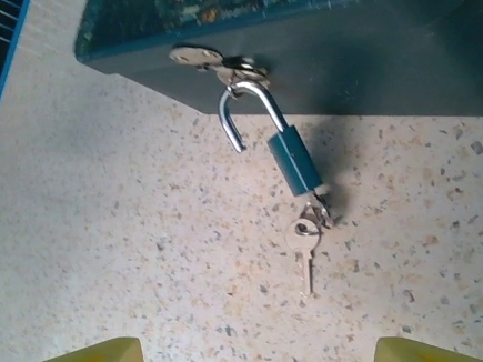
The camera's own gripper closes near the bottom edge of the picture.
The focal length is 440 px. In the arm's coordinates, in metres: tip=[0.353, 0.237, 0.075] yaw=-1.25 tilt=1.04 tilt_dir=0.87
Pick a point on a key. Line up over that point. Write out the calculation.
Key: at (302, 238)
Spot straight below the gripper: (395, 361)
Error right in the picture ~ -0.032 m
Error up in the picture ~ 0.046 m
Picture right, in the arm's axes = (cos(yaw), sin(yaw)) = (cos(-1.25), sin(-1.25)) = (0.315, -0.949)
Picture up, in the arm's axes = (-sin(yaw), cos(yaw)) = (0.949, 0.315)
Move = error right * picture right + error up * picture up = -0.032 * (0.315, -0.949) + 0.046 * (0.949, 0.315) = (0.034, 0.045) m
Goal = tip + move = (0.353, 0.237) + (0.034, 0.045) = (0.387, 0.282) m
Length of the move = sqrt(0.034**2 + 0.045**2) = 0.056 m
Lined up before moving (within 0.02 m)? 0.056 >= 0.02, so no
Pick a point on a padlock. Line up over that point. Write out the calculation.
Padlock: at (292, 158)
Spot straight below the gripper: (395, 361)
Error right in the picture ~ -0.017 m
Error up in the picture ~ 0.068 m
Picture right, in the arm's axes = (cos(yaw), sin(yaw)) = (cos(-1.25), sin(-1.25)) = (0.315, -0.949)
Picture up, in the arm's axes = (-sin(yaw), cos(yaw)) = (0.949, 0.315)
Move = error right * picture right + error up * picture up = -0.017 * (0.315, -0.949) + 0.068 * (0.949, 0.315) = (0.059, 0.038) m
Goal = tip + move = (0.353, 0.237) + (0.059, 0.038) = (0.412, 0.275) m
Length of the move = sqrt(0.059**2 + 0.038**2) = 0.070 m
Lined up before moving (within 0.02 m)? 0.070 >= 0.02, so no
